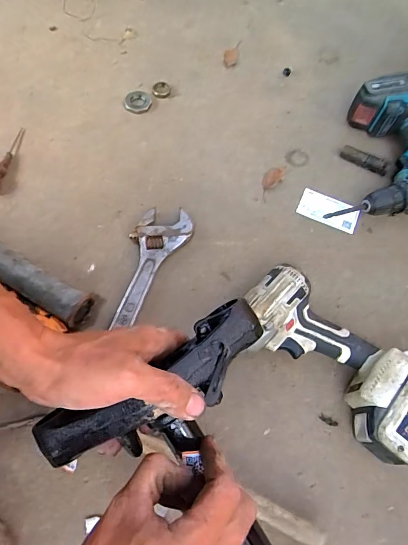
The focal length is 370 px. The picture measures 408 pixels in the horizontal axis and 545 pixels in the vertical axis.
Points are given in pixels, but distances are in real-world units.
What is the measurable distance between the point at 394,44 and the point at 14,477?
0.949 meters

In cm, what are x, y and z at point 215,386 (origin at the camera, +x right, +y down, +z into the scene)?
(0.9, 9.0, 29.4)

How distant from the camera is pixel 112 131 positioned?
2.058 feet

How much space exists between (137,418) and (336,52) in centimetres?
72.3

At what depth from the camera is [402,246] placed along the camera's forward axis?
0.552 meters

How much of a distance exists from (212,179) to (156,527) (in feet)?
1.558

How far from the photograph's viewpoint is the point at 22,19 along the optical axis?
2.492ft

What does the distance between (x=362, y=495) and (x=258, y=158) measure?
0.481 metres

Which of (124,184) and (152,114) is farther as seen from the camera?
(152,114)

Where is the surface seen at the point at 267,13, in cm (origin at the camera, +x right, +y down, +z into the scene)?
(12.7, -52.2, 74.7)

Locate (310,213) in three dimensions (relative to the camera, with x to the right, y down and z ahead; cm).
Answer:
(16.4, -9.0, 57.0)

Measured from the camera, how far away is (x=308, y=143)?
618 millimetres

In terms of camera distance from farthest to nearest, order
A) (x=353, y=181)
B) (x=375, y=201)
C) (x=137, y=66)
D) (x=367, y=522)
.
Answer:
(x=137, y=66), (x=353, y=181), (x=375, y=201), (x=367, y=522)

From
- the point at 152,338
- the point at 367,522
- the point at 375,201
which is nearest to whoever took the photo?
the point at 152,338

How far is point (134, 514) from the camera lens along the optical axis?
0.236 meters

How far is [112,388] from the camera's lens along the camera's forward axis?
243 mm

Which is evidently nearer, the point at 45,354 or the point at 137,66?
the point at 45,354

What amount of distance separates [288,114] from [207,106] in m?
0.142

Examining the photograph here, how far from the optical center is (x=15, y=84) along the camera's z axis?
0.668 m

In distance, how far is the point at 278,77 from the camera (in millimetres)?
670

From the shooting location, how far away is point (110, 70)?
27.11 inches

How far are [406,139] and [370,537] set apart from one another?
542 mm
